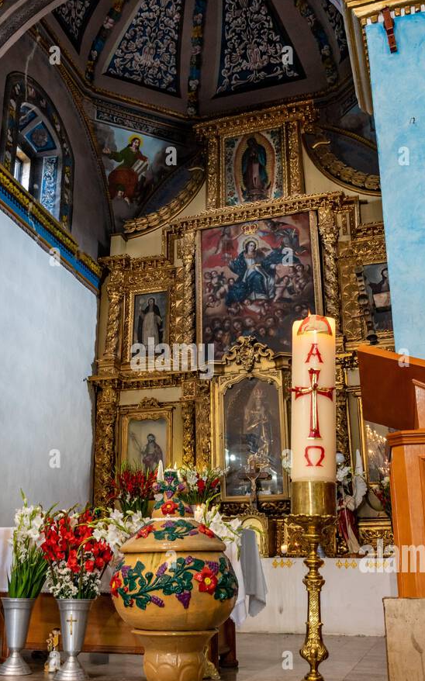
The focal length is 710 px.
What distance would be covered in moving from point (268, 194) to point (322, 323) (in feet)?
34.8

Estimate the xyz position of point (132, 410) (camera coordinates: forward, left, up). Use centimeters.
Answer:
(1182, 135, -119)

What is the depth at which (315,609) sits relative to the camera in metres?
1.99

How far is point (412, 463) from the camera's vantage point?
5.89 feet

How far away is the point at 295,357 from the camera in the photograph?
2123 mm

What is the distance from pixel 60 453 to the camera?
34.5 ft

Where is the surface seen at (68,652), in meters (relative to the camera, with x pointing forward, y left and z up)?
(4.14, 0.87, -1.90)

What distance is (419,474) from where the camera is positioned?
1786 millimetres

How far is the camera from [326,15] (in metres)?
12.0

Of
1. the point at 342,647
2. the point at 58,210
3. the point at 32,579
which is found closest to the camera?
the point at 32,579

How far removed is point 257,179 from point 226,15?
109 inches

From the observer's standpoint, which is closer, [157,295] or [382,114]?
[382,114]

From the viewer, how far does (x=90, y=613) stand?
192 inches

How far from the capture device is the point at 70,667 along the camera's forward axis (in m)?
4.10

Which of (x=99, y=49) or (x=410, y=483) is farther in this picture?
(x=99, y=49)

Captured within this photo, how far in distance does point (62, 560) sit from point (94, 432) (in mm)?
7748

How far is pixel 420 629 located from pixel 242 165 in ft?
38.9

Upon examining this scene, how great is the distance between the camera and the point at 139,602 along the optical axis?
188cm

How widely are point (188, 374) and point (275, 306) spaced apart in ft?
5.84

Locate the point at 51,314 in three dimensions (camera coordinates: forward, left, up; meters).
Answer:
(10.81, 2.47, 0.39)

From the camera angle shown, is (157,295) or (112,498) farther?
(157,295)

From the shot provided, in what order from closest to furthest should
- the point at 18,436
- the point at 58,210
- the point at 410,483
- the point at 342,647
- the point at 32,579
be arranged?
the point at 410,483
the point at 32,579
the point at 342,647
the point at 18,436
the point at 58,210

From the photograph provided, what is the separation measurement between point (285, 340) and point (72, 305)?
350cm
